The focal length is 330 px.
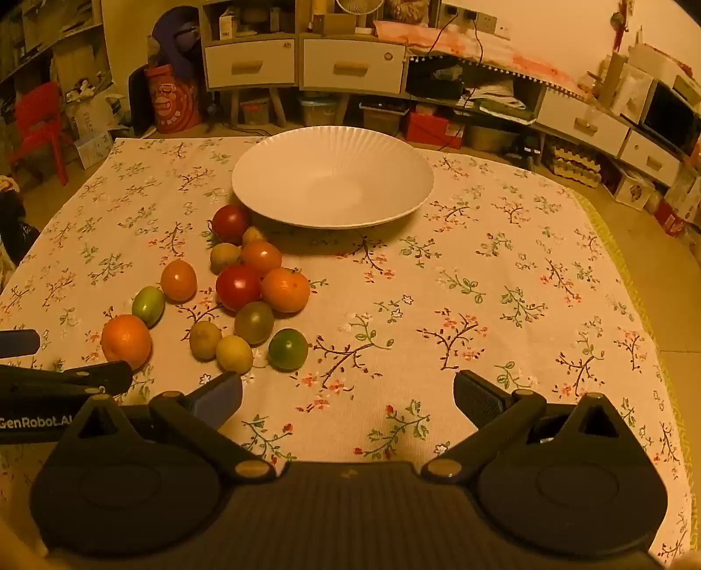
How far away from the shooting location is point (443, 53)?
85.4cm

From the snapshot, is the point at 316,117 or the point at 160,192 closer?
the point at 160,192

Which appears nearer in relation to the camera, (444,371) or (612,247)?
(444,371)

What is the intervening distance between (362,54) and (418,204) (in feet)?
3.246

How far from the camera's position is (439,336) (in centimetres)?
24.0

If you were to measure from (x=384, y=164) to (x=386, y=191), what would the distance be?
0.048 meters

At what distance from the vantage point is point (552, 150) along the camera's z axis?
1.079 metres

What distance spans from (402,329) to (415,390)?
0.049 m

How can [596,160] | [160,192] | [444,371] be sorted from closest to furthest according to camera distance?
1. [444,371]
2. [160,192]
3. [596,160]

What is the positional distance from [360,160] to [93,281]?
13.04 inches

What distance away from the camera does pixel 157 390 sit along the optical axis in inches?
8.08

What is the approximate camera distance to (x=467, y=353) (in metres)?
0.232

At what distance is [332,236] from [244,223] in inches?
3.29

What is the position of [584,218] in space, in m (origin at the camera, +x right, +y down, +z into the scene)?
(0.335, -0.113, 0.363)

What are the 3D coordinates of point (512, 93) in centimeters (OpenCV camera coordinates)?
(64.2, -79.8, 96.3)

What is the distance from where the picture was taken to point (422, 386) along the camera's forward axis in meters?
0.216

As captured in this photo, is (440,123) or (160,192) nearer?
(160,192)

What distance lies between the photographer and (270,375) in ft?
0.718

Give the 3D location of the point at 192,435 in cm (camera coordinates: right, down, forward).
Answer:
(-3.6, 3.1, 6.4)

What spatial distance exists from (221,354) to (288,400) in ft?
0.180

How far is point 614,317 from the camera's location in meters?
0.255

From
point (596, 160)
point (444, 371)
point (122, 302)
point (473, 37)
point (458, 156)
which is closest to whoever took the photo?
point (444, 371)

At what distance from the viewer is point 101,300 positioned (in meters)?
0.248
